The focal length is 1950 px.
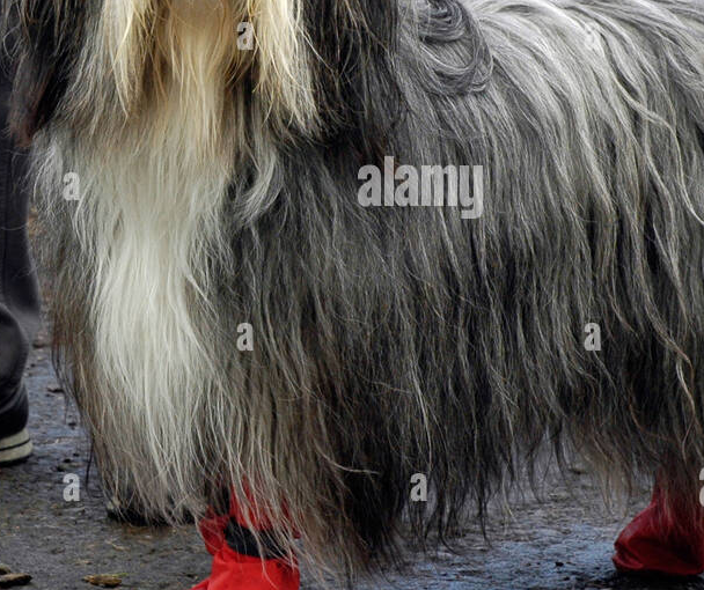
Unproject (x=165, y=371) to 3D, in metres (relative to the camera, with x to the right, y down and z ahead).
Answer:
(-0.30, 0.12, 3.09)

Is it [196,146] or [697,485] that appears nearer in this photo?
[196,146]

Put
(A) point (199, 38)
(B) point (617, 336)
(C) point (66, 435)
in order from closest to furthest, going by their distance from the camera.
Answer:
1. (A) point (199, 38)
2. (B) point (617, 336)
3. (C) point (66, 435)

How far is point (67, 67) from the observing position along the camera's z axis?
9.90ft

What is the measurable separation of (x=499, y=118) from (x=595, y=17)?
354 millimetres

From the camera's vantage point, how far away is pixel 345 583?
3.51m

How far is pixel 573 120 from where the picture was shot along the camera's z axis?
3287mm

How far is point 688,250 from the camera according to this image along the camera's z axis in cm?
335

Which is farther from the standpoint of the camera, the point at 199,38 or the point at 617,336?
the point at 617,336

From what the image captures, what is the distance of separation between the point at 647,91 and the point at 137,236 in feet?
3.06

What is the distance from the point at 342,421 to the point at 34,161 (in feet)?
2.29

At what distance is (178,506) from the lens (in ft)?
10.6

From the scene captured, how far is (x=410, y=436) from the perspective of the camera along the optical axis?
10.6ft

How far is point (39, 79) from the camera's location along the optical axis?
3.06 m

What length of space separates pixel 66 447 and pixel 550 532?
1.21m

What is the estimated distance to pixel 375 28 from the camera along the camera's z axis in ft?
9.85

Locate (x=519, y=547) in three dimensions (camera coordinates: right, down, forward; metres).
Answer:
(0.34, 0.52, 4.01)

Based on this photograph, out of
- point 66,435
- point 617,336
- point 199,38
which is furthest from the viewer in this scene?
point 66,435

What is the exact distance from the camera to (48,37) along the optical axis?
303 cm

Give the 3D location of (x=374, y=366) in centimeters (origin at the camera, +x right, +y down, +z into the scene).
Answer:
(4, 11, 315)

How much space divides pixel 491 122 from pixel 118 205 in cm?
63

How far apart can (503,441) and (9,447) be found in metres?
1.52

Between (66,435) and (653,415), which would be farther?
(66,435)
